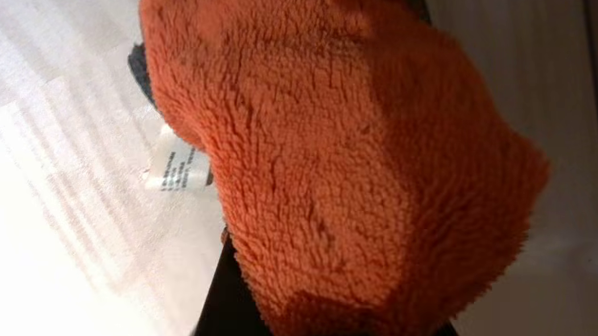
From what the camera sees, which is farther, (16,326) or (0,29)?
(16,326)

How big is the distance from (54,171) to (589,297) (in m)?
0.228

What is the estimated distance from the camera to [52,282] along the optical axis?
158 mm

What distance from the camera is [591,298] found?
160mm

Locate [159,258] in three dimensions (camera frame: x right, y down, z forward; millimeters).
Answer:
(-61, 39, 154)

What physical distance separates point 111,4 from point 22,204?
0.301 ft

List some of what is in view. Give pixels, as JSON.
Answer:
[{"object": "cloth", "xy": [342, 161]}]

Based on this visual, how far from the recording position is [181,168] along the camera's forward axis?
0.432 feet

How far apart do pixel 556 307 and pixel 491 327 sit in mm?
28

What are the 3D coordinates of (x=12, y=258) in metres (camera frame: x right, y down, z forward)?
(-0.129, 0.041, 0.154)

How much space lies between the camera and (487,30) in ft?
0.404

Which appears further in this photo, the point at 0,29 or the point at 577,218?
the point at 577,218

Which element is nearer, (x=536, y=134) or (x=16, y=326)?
(x=536, y=134)

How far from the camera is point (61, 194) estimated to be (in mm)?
144

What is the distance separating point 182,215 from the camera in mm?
147

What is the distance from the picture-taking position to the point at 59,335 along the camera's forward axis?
0.552ft

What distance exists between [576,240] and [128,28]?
0.187 m

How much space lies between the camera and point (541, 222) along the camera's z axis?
0.148 metres
